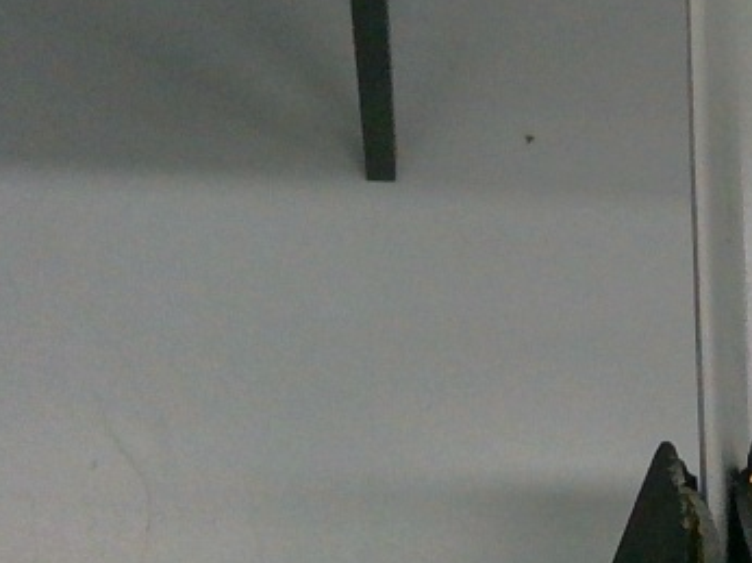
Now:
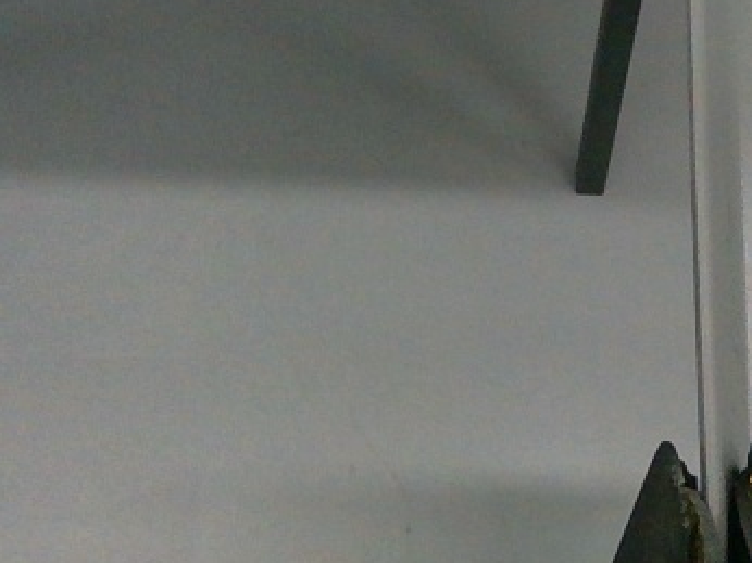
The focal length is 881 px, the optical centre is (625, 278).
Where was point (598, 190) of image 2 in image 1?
[389, 176]
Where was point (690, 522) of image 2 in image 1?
on the gripper
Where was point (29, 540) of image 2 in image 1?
out of view
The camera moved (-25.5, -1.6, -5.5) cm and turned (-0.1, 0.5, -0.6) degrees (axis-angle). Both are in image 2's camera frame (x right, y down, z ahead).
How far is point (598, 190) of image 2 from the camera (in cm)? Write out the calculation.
Same point in image 1: (389, 176)
Lens distortion: small
Corrected for the turn = (389, 176) rotated by (0.1, -0.5, 0.6) degrees = (382, 172)
Shift in x = 382 - 598 = -216 px
Pixels from centre = 382 - 625 = -243 px
Depth = (focal length × move right - pixels from centre × move ahead) / shift = (881 × (-25.5) - (-243) × (-5.5)) / (-216) = (-22465.5 - 1336.5) / (-216) = -23802 / (-216) = 110.2 cm
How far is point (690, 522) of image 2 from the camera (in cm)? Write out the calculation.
Same point in image 1: it moves with the camera, so can't triangulate
Estimated depth ≈ 8.4 cm
